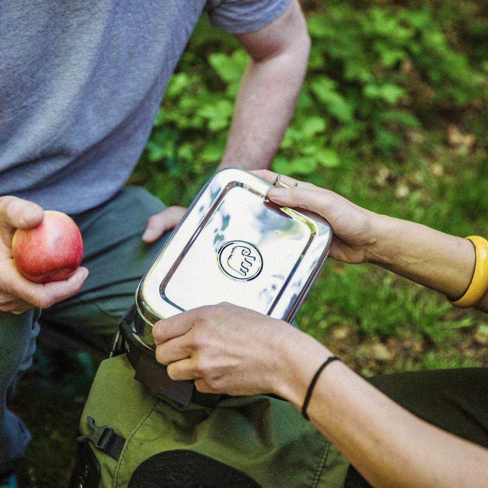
Planning a pinch grasp: is the red apple at (48, 249) narrower than the 33 millimeters finger gap? Reply YES or NO.
Answer: NO
Longest side of the black hair tie bracelet at (313, 383) — how long? Report lengths in mm.
Answer: About 59 millimeters
Can you estimate how far the red apple at (48, 249) is from the backpack buckle at (104, 439)? Report lengths in mm.
Answer: About 196 millimeters
Checking: how far is the black hair tie bracelet at (313, 383) from my camera right now? Report lengths in mm.
Answer: About 674 millimeters
